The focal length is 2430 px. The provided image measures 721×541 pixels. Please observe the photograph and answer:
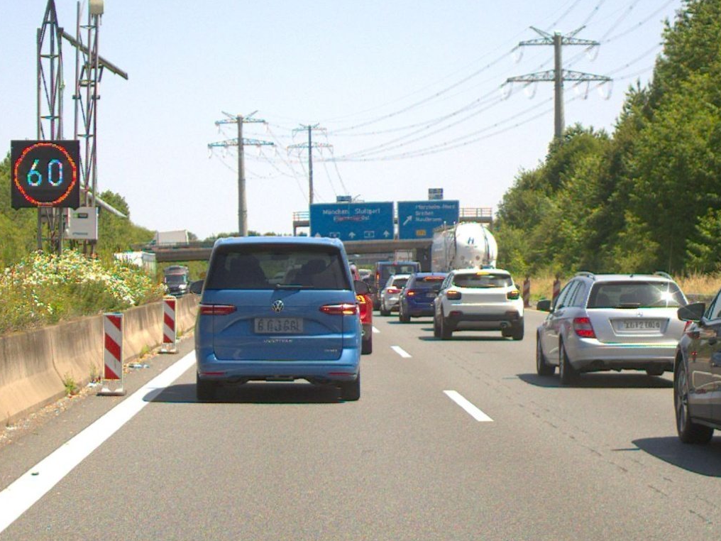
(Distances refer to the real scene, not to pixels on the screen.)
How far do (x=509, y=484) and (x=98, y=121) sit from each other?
28809 millimetres

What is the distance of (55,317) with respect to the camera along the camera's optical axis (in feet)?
86.8

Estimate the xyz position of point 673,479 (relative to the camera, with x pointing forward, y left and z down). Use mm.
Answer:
(17244, -2210, 1466)

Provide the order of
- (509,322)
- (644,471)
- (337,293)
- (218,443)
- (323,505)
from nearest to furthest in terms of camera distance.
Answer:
(323,505) → (644,471) → (218,443) → (337,293) → (509,322)

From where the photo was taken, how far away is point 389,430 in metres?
22.1

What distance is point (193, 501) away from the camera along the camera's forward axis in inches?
612

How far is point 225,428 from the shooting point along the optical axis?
22.5m

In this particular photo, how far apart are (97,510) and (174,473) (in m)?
2.80

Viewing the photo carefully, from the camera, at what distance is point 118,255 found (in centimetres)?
4315

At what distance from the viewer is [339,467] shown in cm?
1826

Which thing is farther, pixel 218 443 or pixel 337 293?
pixel 337 293

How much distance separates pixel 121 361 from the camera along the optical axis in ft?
111

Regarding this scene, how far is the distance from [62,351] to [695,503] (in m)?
13.2

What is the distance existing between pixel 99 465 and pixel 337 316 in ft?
29.9

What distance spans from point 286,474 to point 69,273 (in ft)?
51.8

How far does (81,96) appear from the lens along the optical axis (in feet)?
131

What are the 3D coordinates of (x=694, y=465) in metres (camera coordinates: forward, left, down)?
(18.45, -2.52, 1.46)

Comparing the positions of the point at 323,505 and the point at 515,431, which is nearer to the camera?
the point at 323,505

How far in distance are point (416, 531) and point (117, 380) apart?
17319 millimetres

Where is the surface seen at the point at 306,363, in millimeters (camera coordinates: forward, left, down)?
(26777, 590, 1021)

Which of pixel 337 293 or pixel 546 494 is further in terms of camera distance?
pixel 337 293

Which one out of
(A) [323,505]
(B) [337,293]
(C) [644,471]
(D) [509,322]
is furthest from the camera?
(D) [509,322]

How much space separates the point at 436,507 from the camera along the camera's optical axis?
15178 mm
